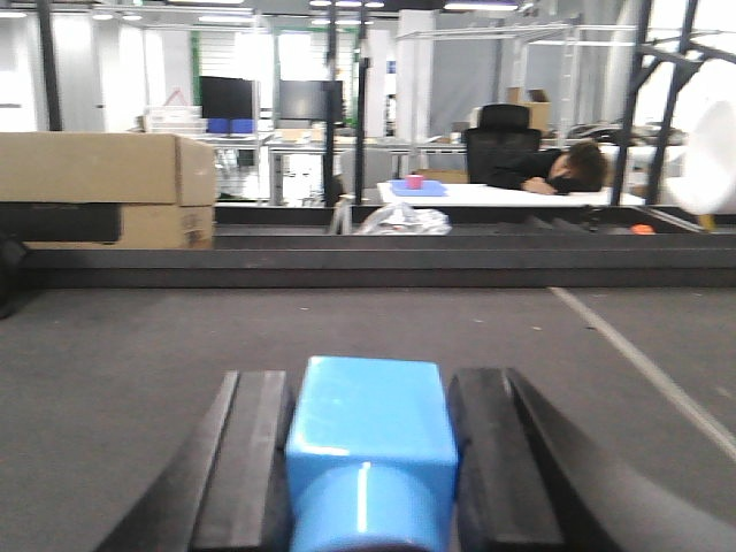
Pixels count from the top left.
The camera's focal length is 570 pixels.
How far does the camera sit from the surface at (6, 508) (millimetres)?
510 mm
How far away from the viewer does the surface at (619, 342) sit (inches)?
34.4 in
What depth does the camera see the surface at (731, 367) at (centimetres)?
80.0 cm
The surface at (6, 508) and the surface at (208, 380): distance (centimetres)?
26.9 cm
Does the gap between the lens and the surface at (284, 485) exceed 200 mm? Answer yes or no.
no
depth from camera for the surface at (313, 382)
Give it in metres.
0.105 m
